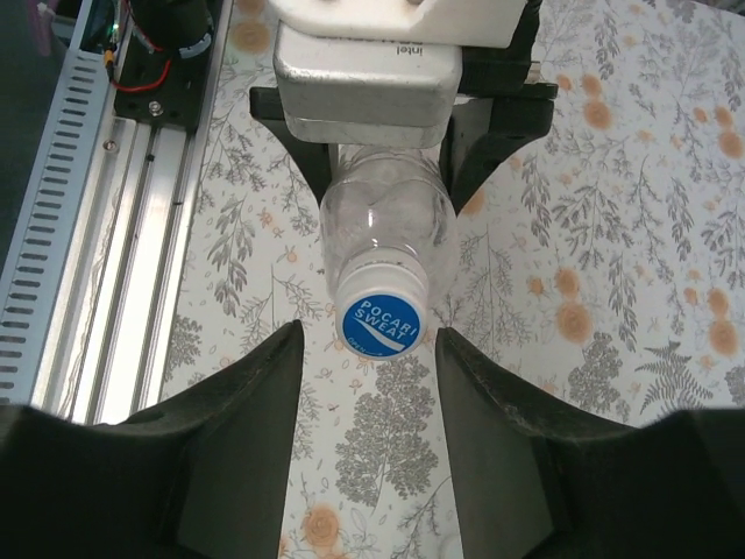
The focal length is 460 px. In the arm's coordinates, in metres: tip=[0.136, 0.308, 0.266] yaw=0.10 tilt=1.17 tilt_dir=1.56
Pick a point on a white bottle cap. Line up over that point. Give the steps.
White bottle cap: pixel (384, 285)
Where the gripper would land: (369, 336)
Gap right in the image: about 0.002 m
Gap up in the image: about 0.014 m
Image right, in the arm's axes = (cos(yaw), sin(yaw)) = (cos(0.10), sin(0.10)) = (0.995, 0.100)
Image up, in the arm's axes = (-sin(yaw), cos(yaw)) = (-0.100, 0.995)
Move = gap right * image right + gap up * image up = 0.002 * (0.995, 0.100) + 0.014 * (-0.100, 0.995) = (0.001, 0.014) m
New position = tip + move = (0.136, 0.308) + (0.001, 0.014) = (0.137, 0.322) m
Length of the move = sqrt(0.001^2 + 0.014^2) = 0.014 m
Lined up to begin with (within 0.02 m)? 0.014 < 0.02, so yes
